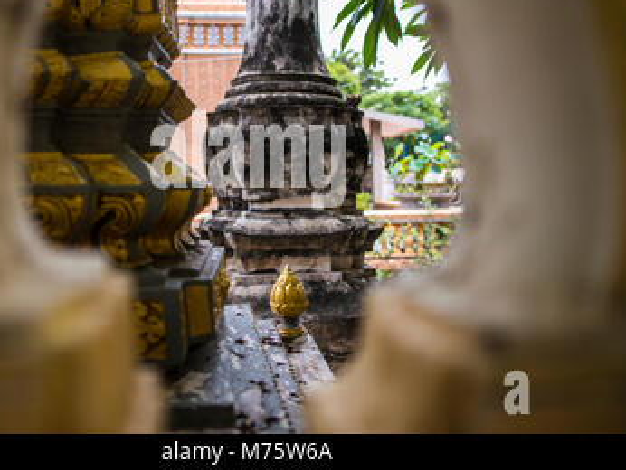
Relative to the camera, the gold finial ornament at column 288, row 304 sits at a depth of 5 ft.
